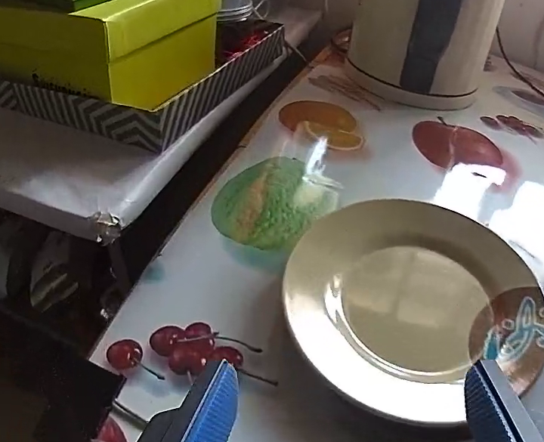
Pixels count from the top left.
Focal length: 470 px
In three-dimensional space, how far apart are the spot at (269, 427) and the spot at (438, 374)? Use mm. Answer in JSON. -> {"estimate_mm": 86}
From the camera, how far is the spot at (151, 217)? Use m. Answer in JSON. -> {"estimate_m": 0.353}
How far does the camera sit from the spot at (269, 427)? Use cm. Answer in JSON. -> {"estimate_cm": 19.6}
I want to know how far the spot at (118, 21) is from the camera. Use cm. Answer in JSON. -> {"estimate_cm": 30.3}
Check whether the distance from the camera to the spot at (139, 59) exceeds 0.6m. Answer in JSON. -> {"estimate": false}
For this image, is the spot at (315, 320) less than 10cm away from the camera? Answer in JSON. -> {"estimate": false}
